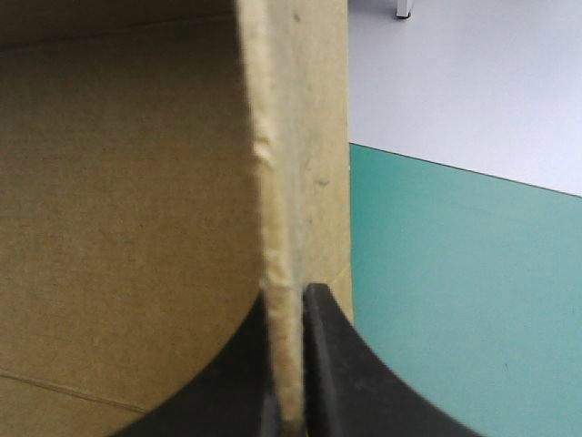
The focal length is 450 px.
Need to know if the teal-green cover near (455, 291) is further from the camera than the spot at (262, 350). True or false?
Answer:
True
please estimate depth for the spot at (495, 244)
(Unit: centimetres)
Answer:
From the viewpoint of this photo, the spot at (495, 244) is 49.3cm away.
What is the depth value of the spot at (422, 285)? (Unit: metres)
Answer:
From the viewpoint of this photo, the spot at (422, 285) is 0.481m away.
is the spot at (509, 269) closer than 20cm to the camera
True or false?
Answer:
False
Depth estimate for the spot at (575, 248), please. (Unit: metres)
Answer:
The spot at (575, 248) has a depth from the camera of 0.475m.
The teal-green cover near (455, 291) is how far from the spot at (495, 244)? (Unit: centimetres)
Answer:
The direct distance between the spot at (495, 244) and the teal-green cover near (455, 291) works out to 7.3cm.
